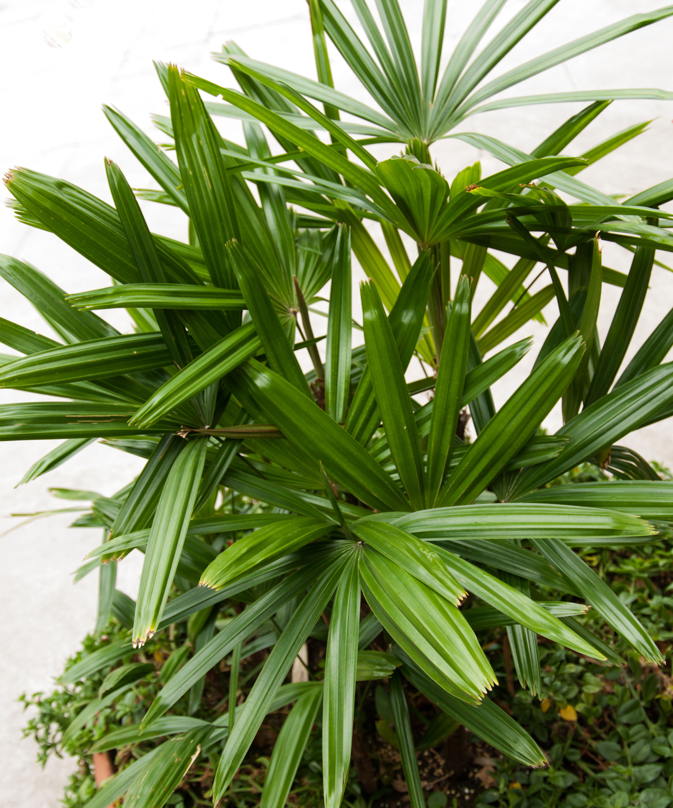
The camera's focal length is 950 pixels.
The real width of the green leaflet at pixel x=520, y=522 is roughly 0.029 m.
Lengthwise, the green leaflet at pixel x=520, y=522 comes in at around 0.201 m.
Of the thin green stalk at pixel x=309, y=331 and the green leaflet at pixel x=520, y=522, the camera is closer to the green leaflet.
